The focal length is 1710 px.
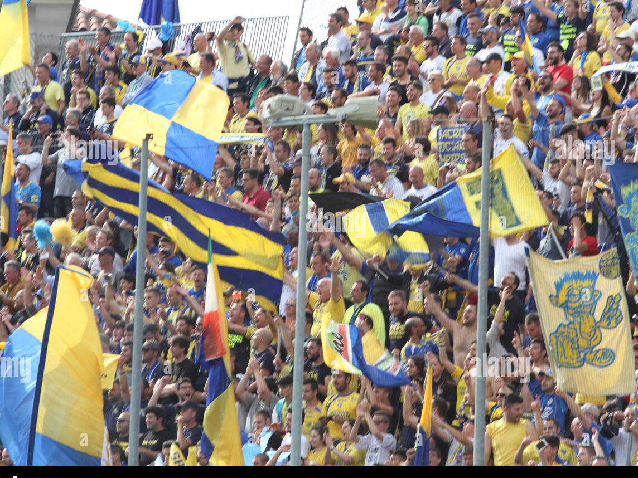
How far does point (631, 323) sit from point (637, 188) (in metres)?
1.24

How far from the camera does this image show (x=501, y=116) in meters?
15.9

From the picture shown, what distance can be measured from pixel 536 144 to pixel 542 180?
46 cm

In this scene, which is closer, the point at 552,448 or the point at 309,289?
the point at 552,448

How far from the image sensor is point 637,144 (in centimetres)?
1414

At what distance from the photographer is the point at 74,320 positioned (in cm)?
1575

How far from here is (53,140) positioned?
22.2 metres

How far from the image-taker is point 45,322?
53.2ft

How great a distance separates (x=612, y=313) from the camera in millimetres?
13584

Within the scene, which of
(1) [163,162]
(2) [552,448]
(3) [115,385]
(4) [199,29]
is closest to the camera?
(2) [552,448]

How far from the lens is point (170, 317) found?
1704 centimetres

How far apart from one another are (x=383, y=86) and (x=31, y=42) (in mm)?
8734

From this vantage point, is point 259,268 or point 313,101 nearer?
point 259,268

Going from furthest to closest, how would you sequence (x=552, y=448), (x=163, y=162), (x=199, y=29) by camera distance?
(x=199, y=29), (x=163, y=162), (x=552, y=448)

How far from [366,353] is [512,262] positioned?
1549 mm

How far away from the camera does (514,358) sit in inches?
573

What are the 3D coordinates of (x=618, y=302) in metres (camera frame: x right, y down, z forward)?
(2.39, 0.51, 13.63)

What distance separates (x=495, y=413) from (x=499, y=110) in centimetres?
405

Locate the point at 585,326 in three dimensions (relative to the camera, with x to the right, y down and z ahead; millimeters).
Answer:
(2139, 700, 13655)

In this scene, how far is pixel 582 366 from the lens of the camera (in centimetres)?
1365

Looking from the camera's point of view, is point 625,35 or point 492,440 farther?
point 625,35

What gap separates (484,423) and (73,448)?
3.91 metres
